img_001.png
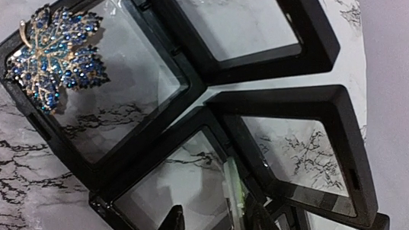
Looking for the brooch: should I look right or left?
left
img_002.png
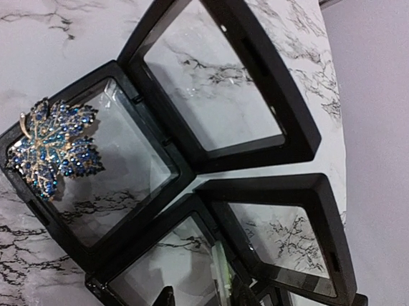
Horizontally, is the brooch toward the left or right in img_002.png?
left
